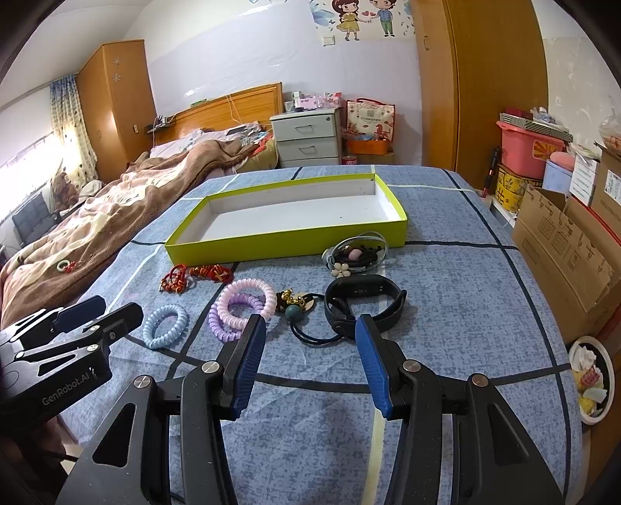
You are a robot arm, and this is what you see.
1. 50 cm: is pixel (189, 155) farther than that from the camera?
Yep.
